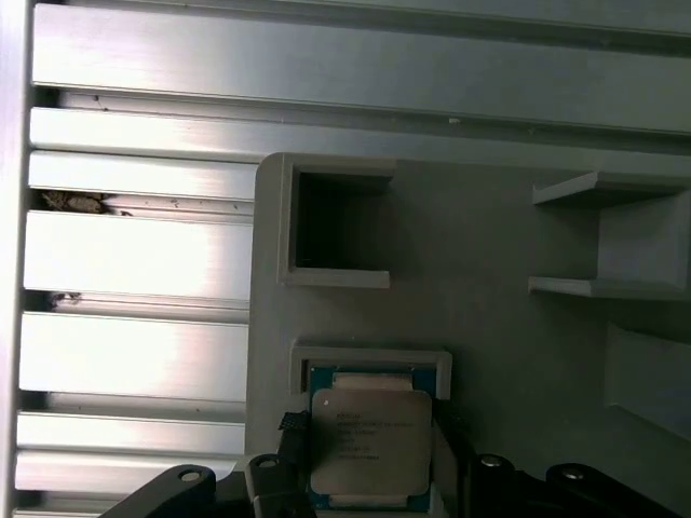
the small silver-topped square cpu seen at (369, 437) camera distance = 14.6 centimetres.
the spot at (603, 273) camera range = 16.2 centimetres.
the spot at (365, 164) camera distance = 12.6 centimetres.
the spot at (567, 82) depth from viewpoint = 17.0 centimetres.
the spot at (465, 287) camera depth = 16.4 centimetres.
